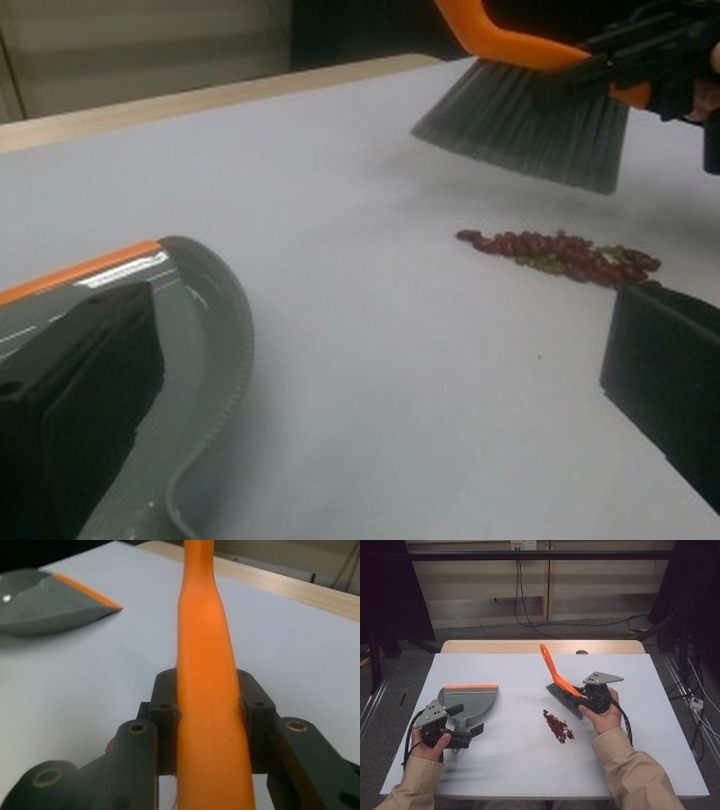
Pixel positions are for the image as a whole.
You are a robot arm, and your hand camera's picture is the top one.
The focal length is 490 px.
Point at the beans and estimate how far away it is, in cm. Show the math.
Pixel: (563, 248)
Endpoints: (470, 230), (648, 277)
Size in pixels = sqrt((648 - 470)**2 + (277 - 230)**2) = 184 px
Physical size ~ 10.7 cm
Distance from the camera = focal length * physical size / size in pixels = 490 * 10.7 / 184 = 28.5 cm
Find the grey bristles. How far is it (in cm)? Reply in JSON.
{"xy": [529, 129], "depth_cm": 30.2}
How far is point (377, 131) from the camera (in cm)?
42.3
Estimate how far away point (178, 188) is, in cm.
31.8
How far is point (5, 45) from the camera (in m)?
1.189
